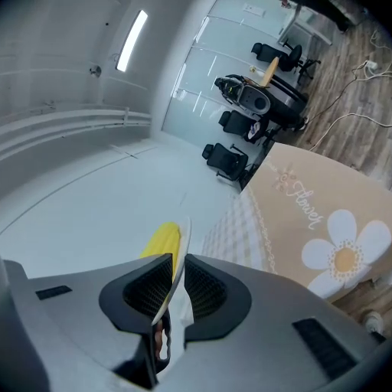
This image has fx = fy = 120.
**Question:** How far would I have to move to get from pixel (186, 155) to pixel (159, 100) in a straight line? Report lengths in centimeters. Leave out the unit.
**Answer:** 153.8

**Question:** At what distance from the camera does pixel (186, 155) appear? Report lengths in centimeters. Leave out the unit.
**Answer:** 258.6

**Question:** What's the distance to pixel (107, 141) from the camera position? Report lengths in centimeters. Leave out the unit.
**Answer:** 173.1

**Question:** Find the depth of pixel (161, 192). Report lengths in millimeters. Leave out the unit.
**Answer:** 1263

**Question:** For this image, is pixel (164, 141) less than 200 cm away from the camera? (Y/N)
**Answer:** N

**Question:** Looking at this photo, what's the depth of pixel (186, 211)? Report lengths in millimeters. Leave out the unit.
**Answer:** 1201

